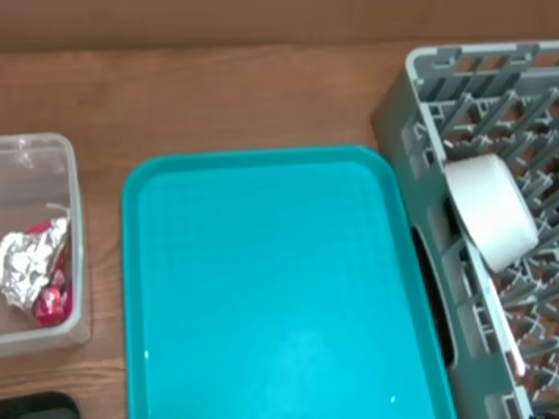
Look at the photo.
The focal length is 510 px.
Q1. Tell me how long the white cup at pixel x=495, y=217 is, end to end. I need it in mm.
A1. Somewhere around 105 millimetres.

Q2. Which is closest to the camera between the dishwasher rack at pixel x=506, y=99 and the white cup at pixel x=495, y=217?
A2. Looks like the white cup.

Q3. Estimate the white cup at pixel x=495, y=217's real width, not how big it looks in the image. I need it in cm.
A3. Probably around 5.4 centimetres.

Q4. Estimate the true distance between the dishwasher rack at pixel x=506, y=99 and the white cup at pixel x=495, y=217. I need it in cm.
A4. Looks like 17.5 centimetres.

